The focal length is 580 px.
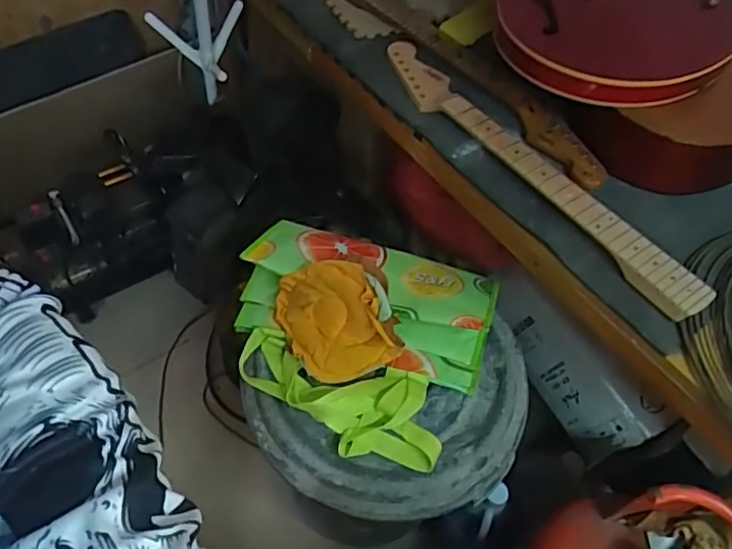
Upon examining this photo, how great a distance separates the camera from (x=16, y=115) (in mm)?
1396

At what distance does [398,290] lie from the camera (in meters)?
0.92

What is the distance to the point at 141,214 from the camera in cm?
131.0

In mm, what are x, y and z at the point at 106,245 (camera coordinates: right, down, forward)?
(-608, -68, 1365)

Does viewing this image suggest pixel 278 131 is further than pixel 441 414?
Yes

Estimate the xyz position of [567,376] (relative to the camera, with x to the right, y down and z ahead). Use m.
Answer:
(0.359, 0.181, 1.038)

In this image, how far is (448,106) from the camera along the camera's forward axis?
3.002 ft

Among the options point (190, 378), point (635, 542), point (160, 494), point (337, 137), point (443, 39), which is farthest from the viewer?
point (190, 378)

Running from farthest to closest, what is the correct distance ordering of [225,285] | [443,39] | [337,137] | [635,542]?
[225,285] → [337,137] → [443,39] → [635,542]

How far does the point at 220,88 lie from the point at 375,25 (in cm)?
39.4

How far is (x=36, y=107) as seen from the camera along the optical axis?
141.8cm

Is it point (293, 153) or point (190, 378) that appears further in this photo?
point (190, 378)

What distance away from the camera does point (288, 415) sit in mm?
826

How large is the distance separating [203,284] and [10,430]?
1.16 metres

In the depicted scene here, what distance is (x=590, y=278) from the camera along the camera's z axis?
2.610ft

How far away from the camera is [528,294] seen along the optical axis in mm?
1022

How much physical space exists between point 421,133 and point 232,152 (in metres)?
0.56

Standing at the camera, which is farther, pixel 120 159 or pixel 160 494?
pixel 120 159

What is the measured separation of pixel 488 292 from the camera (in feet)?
2.98

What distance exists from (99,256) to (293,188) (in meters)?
0.51

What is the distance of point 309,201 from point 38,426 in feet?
3.55

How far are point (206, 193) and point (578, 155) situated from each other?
0.77 m

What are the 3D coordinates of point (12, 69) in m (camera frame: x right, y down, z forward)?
(-0.841, -0.488, 1.388)
